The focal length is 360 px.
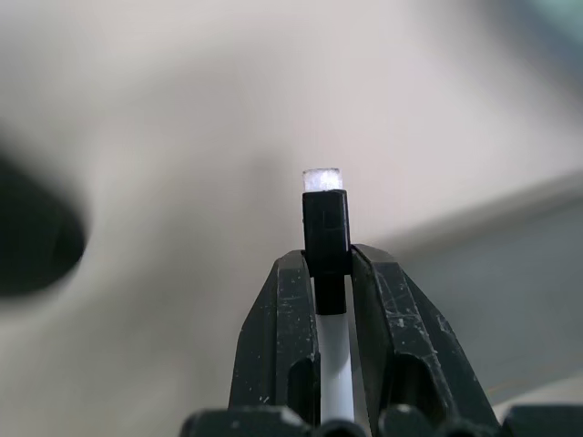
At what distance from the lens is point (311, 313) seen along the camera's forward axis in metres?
0.069

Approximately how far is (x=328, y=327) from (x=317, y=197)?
3.6 cm

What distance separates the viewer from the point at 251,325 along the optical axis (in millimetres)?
69

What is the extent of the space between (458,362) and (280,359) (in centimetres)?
3.1

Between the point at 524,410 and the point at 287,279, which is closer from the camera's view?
the point at 524,410

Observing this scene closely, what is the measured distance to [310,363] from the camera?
6.1 cm

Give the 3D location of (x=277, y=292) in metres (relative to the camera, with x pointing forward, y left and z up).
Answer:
(0.076, 0.003, -0.015)

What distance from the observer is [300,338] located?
0.064 meters

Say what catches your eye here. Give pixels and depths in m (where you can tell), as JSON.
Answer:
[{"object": "marker", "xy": [326, 239], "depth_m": 0.100}, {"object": "counter", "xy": [200, 136]}]

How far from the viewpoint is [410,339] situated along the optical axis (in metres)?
0.064

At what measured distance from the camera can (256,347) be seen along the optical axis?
0.212 feet

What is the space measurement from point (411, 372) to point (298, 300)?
0.080 feet

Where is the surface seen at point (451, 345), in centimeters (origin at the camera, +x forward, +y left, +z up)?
(6.4, -2.9, -2.3)

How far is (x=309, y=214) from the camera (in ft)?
0.332

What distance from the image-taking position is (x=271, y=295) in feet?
0.252
